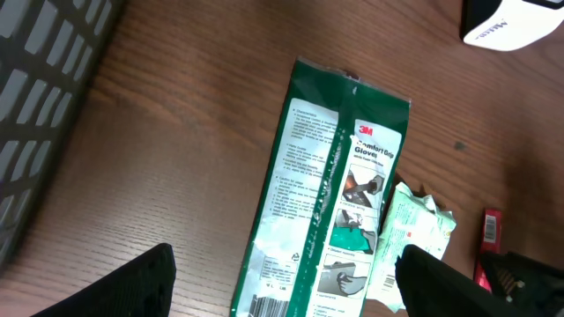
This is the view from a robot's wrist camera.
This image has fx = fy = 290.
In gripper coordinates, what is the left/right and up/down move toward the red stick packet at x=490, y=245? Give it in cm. right by 25.7 centimetres / down by 17.9 centimetres
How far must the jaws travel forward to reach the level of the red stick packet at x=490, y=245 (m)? 0.199 metres
